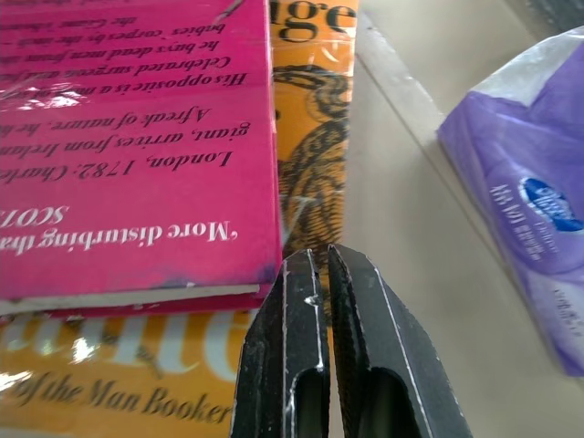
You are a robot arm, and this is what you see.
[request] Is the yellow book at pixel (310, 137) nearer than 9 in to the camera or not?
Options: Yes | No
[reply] Yes
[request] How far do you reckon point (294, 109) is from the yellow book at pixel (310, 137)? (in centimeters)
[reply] 1.3 cm.
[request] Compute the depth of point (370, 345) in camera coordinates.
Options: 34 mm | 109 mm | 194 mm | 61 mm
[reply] 61 mm
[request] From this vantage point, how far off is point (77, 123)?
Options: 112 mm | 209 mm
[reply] 112 mm
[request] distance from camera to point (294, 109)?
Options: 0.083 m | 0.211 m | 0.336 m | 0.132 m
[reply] 0.132 m
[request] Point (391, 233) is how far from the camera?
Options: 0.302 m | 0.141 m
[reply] 0.141 m
